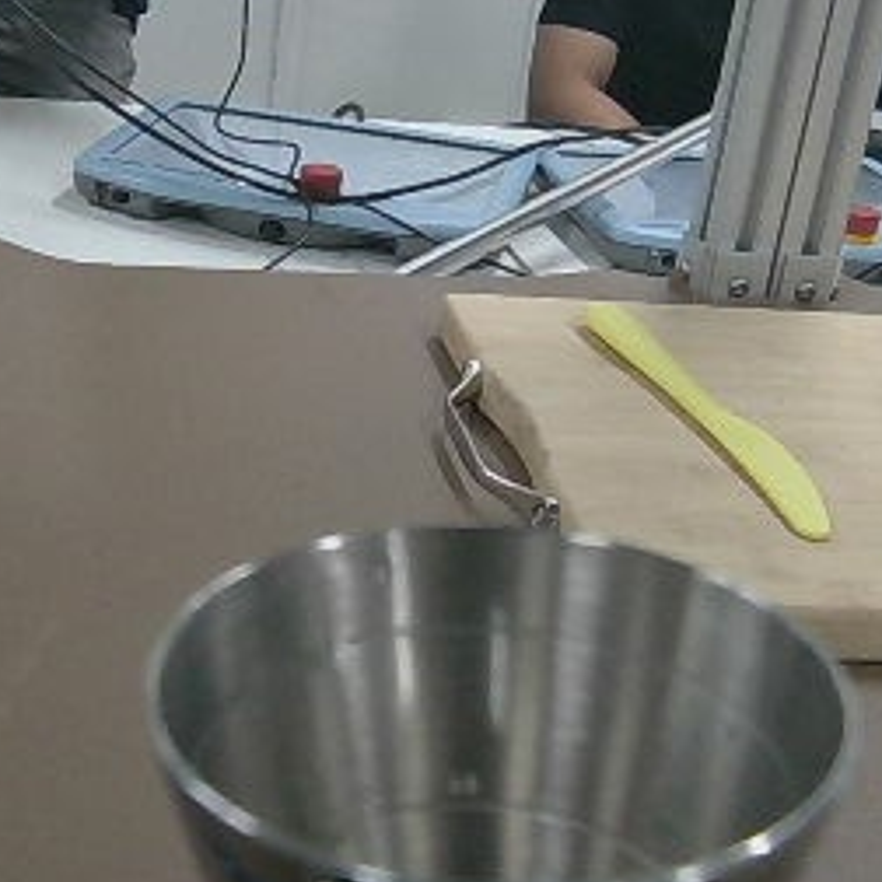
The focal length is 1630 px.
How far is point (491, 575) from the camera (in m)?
0.193
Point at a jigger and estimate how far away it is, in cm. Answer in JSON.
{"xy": [502, 785], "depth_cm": 18.8}
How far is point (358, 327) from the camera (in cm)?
65.6
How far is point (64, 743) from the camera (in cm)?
38.5
